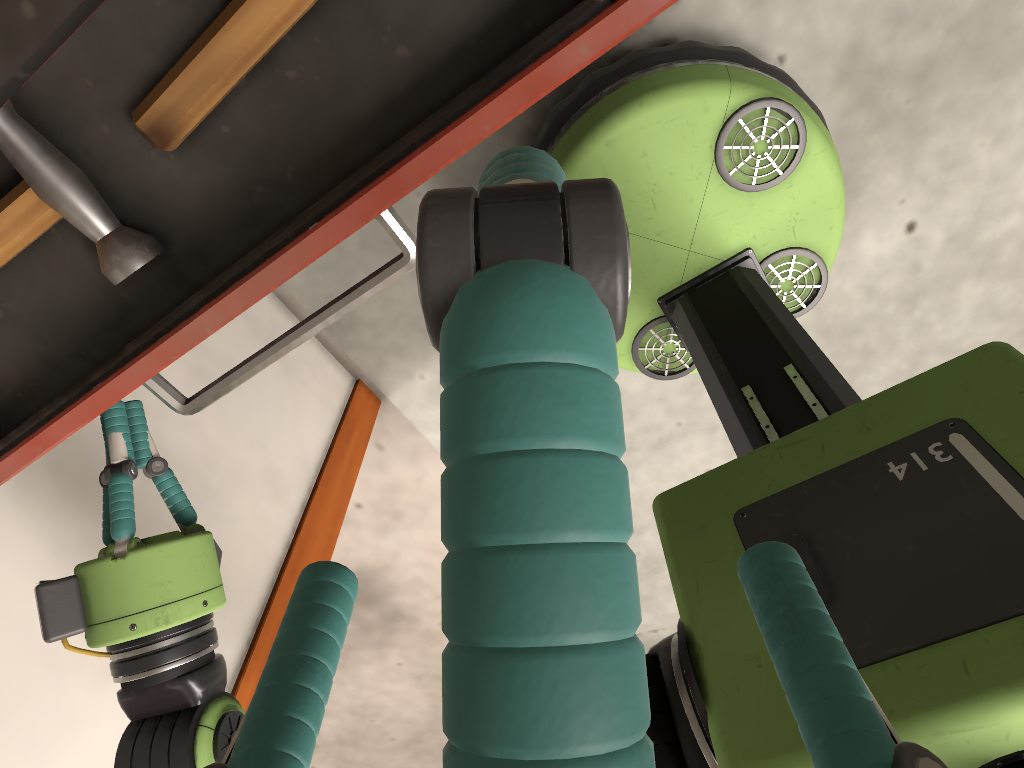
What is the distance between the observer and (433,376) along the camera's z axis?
1.48m

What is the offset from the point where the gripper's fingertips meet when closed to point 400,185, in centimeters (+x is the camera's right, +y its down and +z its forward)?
(-6.0, -11.5, 17.8)

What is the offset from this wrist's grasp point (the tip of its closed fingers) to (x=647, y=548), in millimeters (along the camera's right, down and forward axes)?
(375, 444, 1651)

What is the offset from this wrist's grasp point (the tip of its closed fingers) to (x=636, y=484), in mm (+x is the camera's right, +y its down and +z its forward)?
(319, 244, 1523)

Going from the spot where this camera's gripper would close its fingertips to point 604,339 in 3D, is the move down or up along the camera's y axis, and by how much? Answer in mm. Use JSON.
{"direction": "up", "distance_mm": 21}

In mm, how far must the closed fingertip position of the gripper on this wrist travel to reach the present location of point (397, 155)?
230

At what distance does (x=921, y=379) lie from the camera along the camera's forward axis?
444 millimetres

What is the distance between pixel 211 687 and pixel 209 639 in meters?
0.03

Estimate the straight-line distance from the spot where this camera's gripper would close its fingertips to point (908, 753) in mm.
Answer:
78

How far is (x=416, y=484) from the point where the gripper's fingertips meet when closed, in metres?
1.57

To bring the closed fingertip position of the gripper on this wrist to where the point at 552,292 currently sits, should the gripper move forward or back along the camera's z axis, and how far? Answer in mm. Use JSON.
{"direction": "back", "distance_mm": 87}

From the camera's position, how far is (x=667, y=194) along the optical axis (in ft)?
3.32

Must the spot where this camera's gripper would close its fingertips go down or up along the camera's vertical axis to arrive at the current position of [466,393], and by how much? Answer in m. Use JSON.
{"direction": "up", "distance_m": 0.017}

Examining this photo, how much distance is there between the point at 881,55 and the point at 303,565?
1324 mm

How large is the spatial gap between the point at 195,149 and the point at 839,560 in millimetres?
457

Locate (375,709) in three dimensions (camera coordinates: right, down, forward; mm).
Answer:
(-478, 1140, 2223)

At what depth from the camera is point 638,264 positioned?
107.5 centimetres

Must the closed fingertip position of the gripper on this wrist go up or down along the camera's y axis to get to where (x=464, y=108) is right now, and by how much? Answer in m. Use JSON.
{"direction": "up", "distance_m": 0.148}

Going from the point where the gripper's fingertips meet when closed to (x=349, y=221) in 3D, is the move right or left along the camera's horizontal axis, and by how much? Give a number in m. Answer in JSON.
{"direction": "left", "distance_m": 0.087}

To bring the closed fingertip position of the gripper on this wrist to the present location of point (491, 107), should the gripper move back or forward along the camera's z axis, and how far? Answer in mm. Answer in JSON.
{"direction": "forward", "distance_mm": 159}
